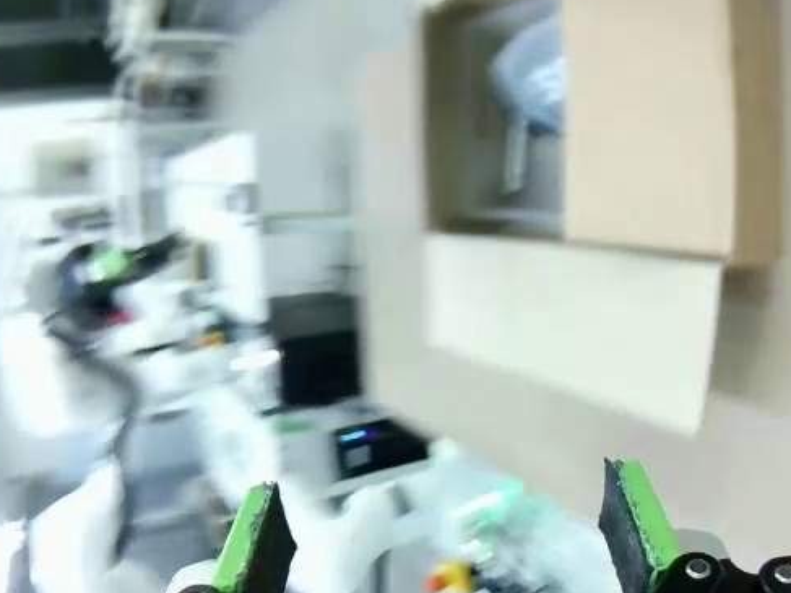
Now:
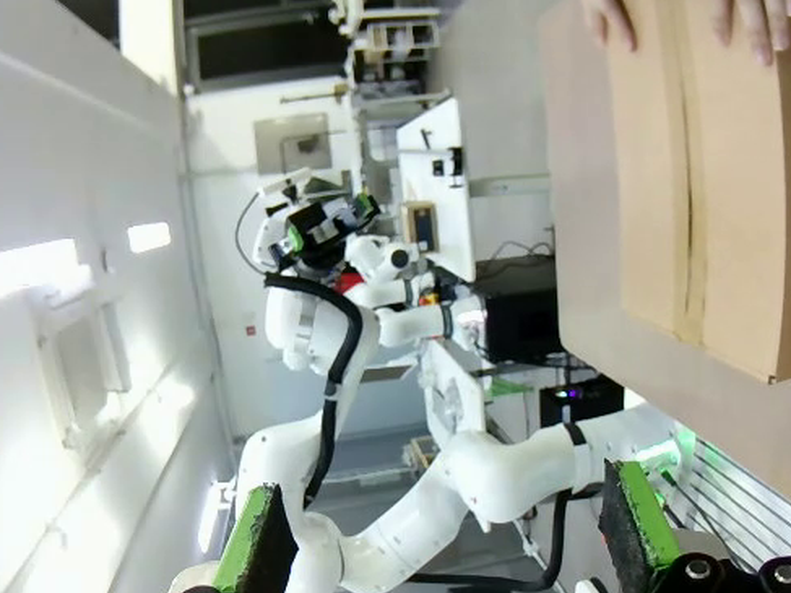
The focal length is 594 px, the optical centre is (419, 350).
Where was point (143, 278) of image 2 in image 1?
out of view
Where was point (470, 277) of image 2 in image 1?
[260, 316]
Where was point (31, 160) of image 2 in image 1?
out of view
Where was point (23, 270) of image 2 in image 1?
out of view
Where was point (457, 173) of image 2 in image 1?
[250, 210]
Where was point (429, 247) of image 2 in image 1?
[215, 285]
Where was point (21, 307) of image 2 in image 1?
out of view
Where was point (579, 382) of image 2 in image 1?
[365, 423]
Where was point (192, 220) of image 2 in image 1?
out of view
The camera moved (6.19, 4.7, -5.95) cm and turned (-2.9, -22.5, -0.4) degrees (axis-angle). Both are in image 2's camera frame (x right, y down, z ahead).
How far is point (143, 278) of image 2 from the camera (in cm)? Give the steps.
In image 1: out of view, so can't triangulate
Estimated depth ≈ 382.3 cm
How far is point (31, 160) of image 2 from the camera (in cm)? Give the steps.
In image 1: out of view, so can't triangulate
Estimated depth ≈ 226.8 cm
